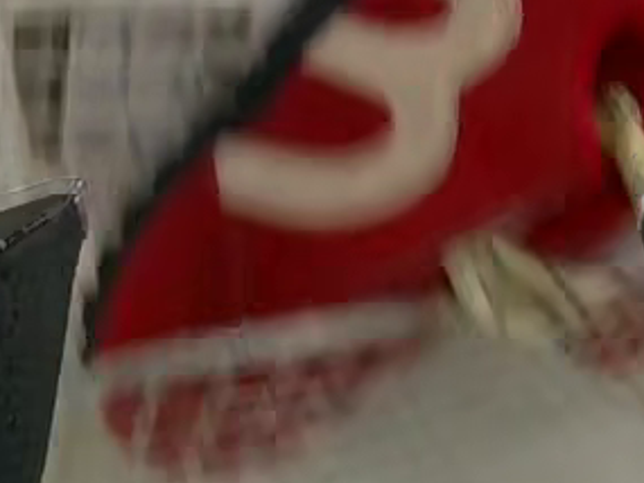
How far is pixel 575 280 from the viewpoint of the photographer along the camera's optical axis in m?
0.15

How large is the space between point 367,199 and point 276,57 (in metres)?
0.03

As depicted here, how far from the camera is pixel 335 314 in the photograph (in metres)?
0.14

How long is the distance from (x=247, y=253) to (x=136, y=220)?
2.1 cm

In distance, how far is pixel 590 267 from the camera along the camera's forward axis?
0.15 metres

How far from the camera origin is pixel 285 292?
0.14 meters

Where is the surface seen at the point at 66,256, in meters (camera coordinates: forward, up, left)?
(0.096, -0.002, 0.028)

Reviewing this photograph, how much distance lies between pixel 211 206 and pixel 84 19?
0.04 metres

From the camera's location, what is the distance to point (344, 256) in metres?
0.14

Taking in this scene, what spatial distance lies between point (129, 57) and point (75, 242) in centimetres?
6.4

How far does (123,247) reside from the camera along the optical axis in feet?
0.48

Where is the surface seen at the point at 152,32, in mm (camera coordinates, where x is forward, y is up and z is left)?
(154, 37, 30)

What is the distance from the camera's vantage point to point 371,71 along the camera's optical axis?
138mm

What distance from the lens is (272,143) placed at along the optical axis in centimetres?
14.2

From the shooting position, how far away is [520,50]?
133 millimetres

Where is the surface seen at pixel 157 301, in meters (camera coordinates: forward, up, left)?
(0.146, -0.010, 0.027)
